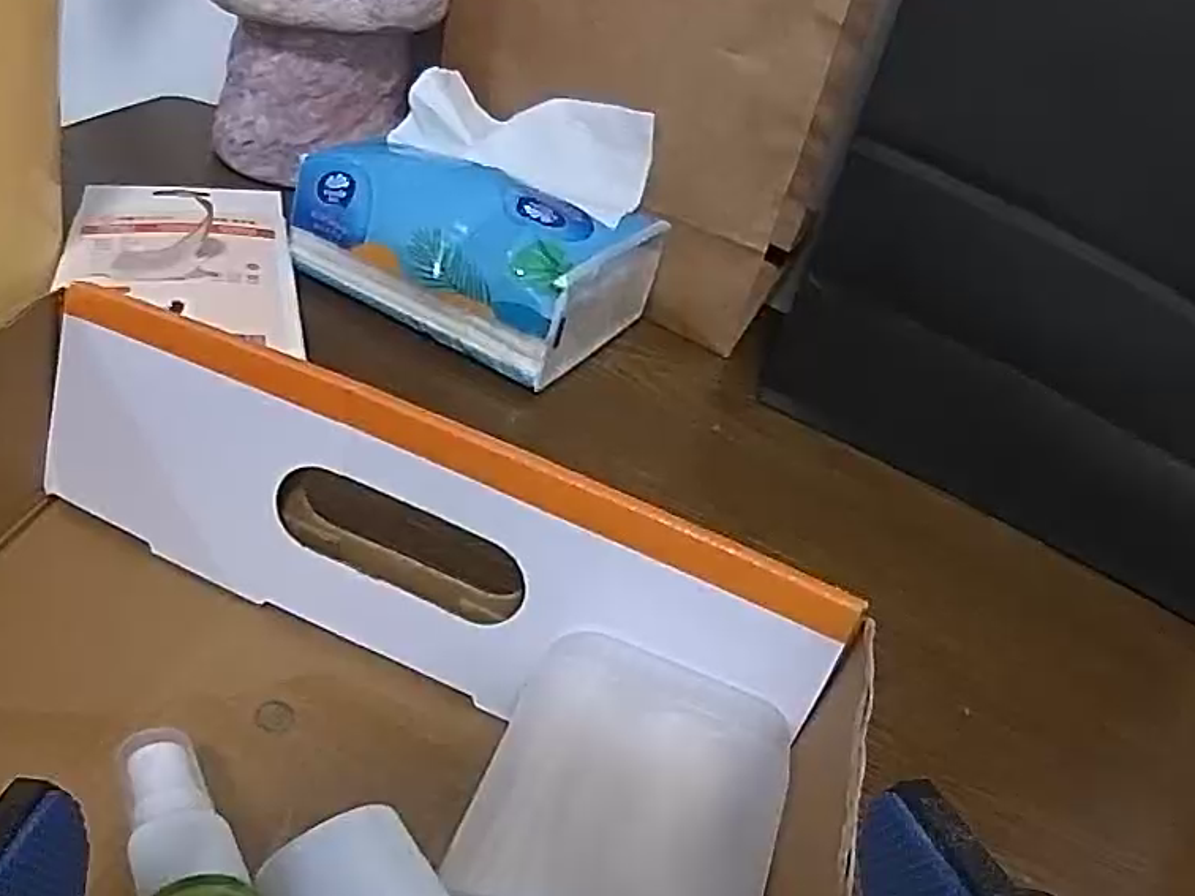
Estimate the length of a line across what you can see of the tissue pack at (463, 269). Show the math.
Real size ≈ 7.3 cm
Opposite edges: (442, 342), (493, 169)
Size in the image = √((493 - 442)² + (342 - 169)²) = 180 px
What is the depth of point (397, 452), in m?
0.229
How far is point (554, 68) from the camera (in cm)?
43.4
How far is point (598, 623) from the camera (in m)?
0.229
